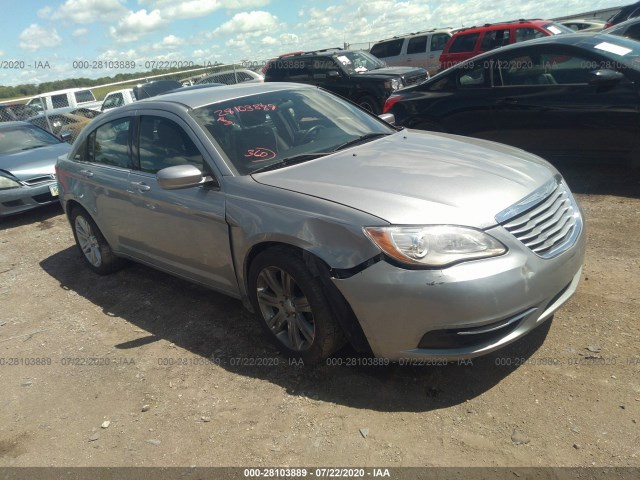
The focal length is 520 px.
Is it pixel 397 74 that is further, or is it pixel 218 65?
pixel 218 65

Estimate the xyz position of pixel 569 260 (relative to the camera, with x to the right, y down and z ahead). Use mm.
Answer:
(1376, 113, 2893)

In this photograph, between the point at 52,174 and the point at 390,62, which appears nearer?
the point at 52,174

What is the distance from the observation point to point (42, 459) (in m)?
2.89

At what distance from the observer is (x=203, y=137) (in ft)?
11.9

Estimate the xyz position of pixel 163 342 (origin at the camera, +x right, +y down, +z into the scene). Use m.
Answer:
(-1.16, 0.76, 3.88)

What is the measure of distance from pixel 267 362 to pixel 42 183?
20.4 feet

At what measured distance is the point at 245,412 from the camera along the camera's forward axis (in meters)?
2.98

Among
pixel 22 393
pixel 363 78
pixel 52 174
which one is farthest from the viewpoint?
pixel 363 78

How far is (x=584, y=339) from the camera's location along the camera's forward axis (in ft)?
10.4

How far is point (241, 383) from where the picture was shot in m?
3.25

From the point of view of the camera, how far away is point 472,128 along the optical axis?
6562 millimetres

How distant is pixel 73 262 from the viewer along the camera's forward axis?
6.04 meters

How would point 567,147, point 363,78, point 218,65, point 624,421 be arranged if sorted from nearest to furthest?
point 624,421 < point 567,147 < point 363,78 < point 218,65

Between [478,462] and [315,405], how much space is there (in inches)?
36.6

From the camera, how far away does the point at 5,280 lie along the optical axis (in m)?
5.83

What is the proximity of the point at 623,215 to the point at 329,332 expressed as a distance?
349 centimetres

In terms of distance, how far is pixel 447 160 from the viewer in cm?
335

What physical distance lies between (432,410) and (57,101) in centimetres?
2004

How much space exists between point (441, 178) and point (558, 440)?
1.48 meters

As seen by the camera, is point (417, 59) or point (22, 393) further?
point (417, 59)

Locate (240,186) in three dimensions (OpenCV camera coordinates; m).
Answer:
(-0.51, -0.34, 3.34)

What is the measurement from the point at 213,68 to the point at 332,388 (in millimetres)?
21572
